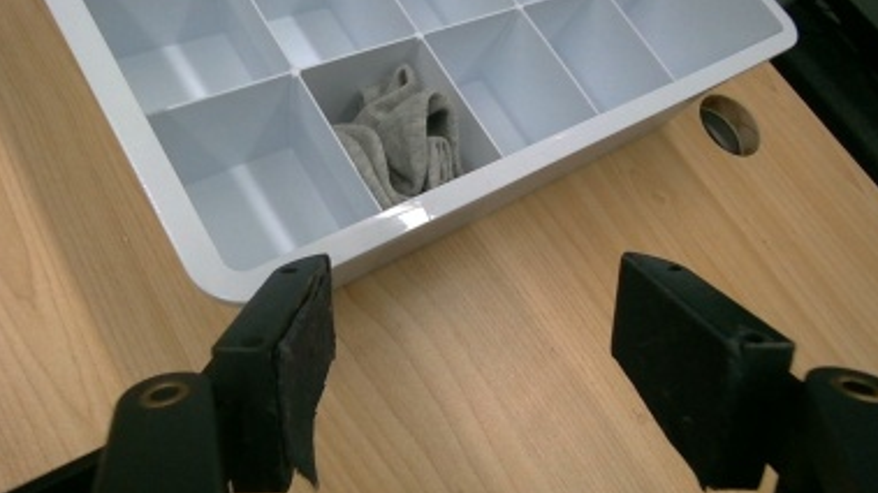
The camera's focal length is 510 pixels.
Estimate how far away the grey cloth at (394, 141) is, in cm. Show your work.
Physical size ≈ 4.4 cm
Opposite edges: (355, 165), (450, 108)
Size in the image = sqrt((450 - 355)^2 + (165 - 108)^2) = 111 px
Distance from the camera = focal length * physical size / size in the image = 510 * 4.4 / 111 = 20.2 cm
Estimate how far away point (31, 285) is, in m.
0.19
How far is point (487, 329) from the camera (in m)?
0.24
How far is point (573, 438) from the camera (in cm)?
23.3
